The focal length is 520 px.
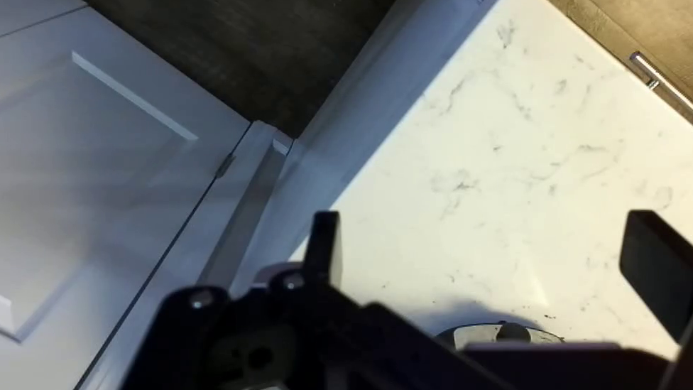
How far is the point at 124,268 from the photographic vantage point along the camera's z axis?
836 millimetres

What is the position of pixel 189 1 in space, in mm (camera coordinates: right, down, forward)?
(-387, -480, 1318)

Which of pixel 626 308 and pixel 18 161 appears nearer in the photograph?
pixel 626 308

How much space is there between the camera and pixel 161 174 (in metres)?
1.05

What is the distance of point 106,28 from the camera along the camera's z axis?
1.34 m

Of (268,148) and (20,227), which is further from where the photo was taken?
(268,148)

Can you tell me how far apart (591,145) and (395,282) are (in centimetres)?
20.9

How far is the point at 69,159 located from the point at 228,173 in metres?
0.32

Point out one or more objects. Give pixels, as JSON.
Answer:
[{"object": "toaster", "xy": [476, 335]}]

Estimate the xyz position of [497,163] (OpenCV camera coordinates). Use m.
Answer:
(0.123, -0.025, 0.416)

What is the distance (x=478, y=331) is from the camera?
0.47 m

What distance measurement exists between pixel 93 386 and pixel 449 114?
0.56 meters

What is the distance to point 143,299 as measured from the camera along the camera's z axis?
81.3 cm

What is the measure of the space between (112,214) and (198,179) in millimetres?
233

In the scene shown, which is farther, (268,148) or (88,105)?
(268,148)

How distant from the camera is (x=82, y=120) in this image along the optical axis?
1.03 meters

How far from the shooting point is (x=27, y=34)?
44.39 inches

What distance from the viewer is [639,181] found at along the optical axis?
1.349ft
